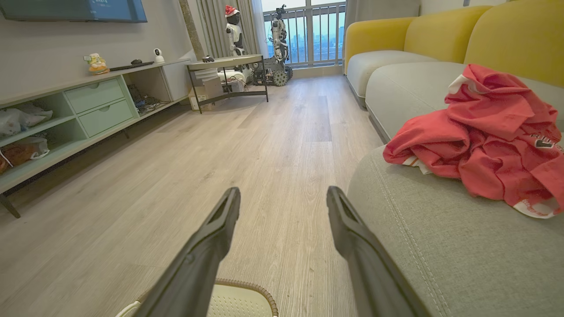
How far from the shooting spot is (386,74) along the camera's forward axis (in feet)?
4.22

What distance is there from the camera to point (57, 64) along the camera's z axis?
1506 millimetres

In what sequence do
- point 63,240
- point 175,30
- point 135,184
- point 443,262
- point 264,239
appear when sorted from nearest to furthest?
point 443,262 → point 264,239 → point 63,240 → point 135,184 → point 175,30

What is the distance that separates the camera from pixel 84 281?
26.79 inches

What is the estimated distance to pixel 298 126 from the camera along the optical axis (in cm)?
166.5

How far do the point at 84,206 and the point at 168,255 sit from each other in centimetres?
67.4

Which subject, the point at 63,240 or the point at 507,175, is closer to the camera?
the point at 507,175

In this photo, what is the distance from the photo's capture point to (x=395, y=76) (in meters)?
1.17

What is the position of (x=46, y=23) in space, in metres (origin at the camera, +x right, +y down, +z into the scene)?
(-1.637, -0.952, 1.451)

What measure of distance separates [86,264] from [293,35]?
3845 millimetres

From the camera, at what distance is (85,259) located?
0.77 meters

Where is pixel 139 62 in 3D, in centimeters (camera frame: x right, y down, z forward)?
(-135.1, -92.8, 207.9)

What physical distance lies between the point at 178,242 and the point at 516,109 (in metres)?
0.91

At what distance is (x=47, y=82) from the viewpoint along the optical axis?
1443mm

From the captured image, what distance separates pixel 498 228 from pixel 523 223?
0.101 ft

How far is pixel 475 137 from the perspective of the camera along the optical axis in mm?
303

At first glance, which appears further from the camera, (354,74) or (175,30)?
(175,30)
